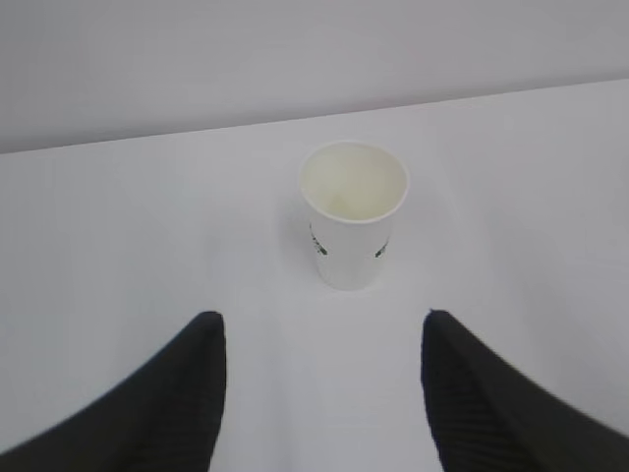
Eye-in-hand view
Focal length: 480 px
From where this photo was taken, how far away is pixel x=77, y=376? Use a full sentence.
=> In this image, the depth of pixel x=77, y=376 is roughly 38.9 centimetres.
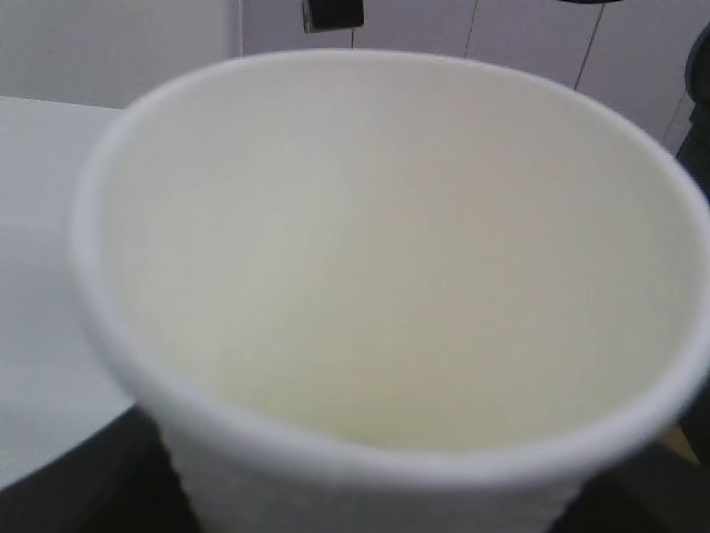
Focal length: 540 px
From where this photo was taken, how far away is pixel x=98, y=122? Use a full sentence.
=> In this image, the depth of pixel x=98, y=122 is roughly 49.9 centimetres.
